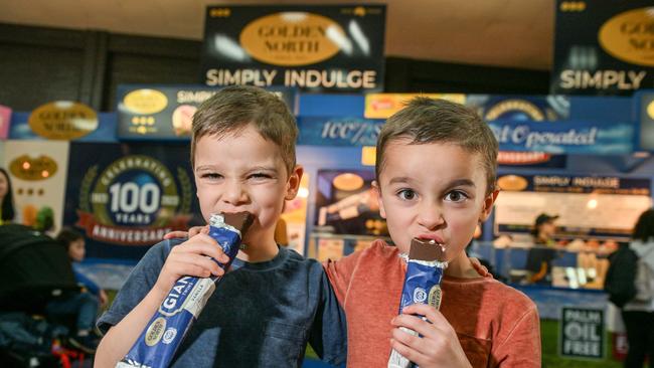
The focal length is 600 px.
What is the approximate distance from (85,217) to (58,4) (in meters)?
3.40

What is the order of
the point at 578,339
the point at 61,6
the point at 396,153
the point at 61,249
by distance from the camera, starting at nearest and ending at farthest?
1. the point at 396,153
2. the point at 61,249
3. the point at 578,339
4. the point at 61,6

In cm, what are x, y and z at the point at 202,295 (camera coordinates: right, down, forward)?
(-20, 18, 99)

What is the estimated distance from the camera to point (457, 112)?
1188 mm

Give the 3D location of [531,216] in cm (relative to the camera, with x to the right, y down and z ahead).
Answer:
(225, 36, 663)

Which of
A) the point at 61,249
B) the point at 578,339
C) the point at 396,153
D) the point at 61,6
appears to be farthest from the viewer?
the point at 61,6

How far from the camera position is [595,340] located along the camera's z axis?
5.77 metres

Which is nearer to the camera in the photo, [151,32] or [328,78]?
[328,78]

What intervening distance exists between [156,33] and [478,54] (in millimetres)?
4867

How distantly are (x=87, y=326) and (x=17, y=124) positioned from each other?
10.0ft

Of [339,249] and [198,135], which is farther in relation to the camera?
[339,249]

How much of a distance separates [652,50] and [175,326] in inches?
234

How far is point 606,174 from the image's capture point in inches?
255

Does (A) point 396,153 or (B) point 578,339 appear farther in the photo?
(B) point 578,339

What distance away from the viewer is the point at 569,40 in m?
5.76

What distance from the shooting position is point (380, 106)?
563 centimetres

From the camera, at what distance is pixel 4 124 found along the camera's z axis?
6770mm

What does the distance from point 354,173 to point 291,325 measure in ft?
16.1

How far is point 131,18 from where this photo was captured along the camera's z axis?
334 inches

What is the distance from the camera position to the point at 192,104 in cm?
586

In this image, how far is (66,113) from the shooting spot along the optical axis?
6.66m

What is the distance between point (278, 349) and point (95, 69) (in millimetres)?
9008

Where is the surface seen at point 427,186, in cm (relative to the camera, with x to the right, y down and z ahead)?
(18, 0, 110)
